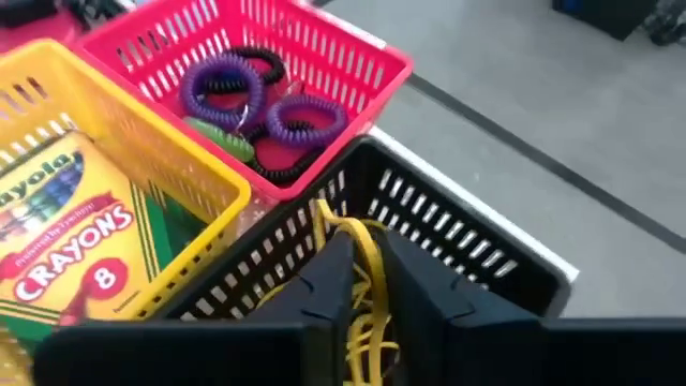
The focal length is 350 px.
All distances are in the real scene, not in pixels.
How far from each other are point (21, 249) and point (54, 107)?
0.088 meters

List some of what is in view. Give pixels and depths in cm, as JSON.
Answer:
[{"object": "black basket", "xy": [451, 236], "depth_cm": 17.1}, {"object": "crayon box", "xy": [75, 247], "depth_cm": 15.1}]

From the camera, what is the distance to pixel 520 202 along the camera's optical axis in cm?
137.4

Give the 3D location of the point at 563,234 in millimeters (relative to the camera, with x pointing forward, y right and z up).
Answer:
(1315, 843, -162)

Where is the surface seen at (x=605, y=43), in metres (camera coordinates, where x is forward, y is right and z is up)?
(1.953, 1.493, 0.838)

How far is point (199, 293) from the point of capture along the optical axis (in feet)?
0.437

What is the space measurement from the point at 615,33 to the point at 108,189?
8.528ft

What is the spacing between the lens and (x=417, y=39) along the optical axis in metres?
1.868

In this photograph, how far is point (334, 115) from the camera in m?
0.234

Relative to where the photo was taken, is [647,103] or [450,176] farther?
[647,103]

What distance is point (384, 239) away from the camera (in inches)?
4.07

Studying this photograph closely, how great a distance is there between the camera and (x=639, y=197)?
1.429m

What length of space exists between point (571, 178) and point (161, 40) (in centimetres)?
164.1

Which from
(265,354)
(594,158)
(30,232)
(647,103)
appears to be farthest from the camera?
(647,103)

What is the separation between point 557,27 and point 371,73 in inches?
92.27

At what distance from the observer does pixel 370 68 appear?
0.700ft

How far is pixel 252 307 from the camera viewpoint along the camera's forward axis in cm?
16.7

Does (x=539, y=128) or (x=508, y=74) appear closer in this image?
(x=539, y=128)
